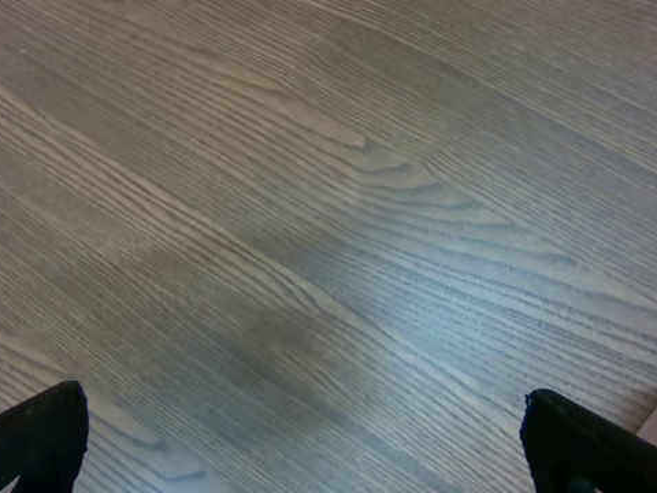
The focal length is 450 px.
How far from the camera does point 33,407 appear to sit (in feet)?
0.25

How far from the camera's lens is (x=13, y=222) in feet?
1.17

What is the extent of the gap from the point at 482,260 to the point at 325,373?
0.486 feet

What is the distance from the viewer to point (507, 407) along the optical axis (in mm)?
331

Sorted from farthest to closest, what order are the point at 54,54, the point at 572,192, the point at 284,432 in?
1. the point at 54,54
2. the point at 572,192
3. the point at 284,432

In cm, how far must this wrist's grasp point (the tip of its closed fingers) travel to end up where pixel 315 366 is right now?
24.9

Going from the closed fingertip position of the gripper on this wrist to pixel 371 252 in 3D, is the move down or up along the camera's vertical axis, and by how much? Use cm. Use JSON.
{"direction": "up", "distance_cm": 2.9}

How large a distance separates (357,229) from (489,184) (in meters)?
0.11

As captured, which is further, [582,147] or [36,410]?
[582,147]

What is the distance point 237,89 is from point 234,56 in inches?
1.19

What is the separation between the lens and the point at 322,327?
34.2 cm

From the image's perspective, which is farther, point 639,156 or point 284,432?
point 639,156

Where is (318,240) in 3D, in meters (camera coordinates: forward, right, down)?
(0.351, -0.008, -0.005)

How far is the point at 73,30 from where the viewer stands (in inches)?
14.97

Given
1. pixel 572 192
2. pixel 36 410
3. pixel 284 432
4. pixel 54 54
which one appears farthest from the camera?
pixel 54 54

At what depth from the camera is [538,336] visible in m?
0.34

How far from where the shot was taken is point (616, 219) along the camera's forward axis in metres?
0.35

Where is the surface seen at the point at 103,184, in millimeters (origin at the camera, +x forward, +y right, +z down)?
(360, -187, -52)

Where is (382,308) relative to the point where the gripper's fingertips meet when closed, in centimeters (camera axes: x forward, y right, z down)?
(24.8, 4.6, 1.4)

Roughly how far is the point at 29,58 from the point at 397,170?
335 millimetres

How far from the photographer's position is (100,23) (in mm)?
381

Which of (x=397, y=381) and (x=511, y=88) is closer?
(x=397, y=381)

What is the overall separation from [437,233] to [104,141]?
0.933 feet

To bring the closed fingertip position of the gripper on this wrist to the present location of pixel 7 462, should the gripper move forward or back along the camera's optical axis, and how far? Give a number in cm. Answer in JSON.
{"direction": "back", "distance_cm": 2.7}

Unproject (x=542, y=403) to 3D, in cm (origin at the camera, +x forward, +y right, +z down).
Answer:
(9.1, 4.3, 3.2)

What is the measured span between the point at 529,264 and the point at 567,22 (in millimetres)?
206

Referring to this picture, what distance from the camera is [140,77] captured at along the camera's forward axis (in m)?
0.37
